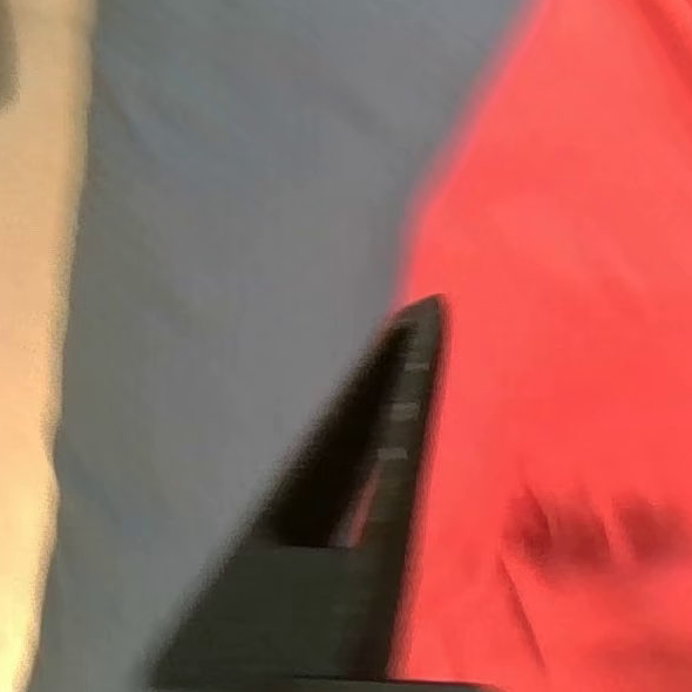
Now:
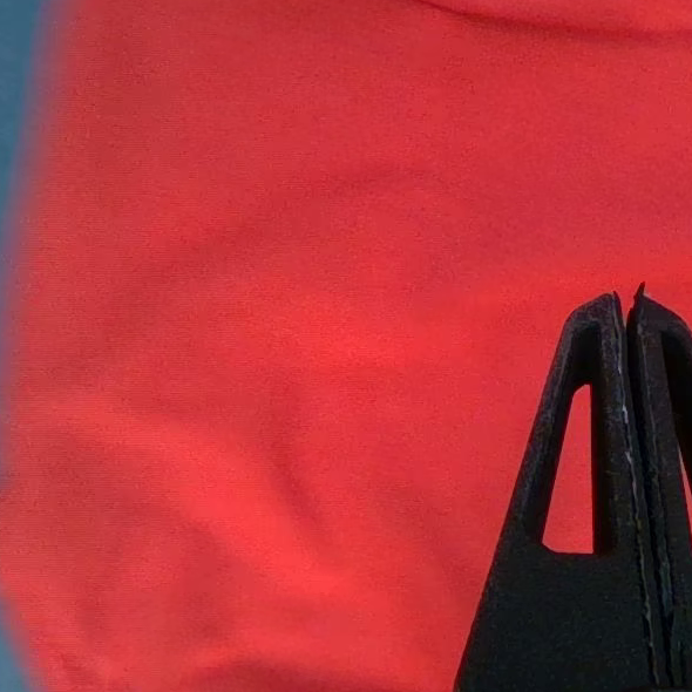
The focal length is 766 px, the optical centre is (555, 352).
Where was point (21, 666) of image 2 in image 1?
out of view
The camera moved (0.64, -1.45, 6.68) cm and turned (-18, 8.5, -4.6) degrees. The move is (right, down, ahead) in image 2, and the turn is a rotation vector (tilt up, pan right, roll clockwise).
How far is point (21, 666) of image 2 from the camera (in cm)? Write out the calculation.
Same point in image 1: out of view, so can't triangulate
Depth ≈ 19.7 cm
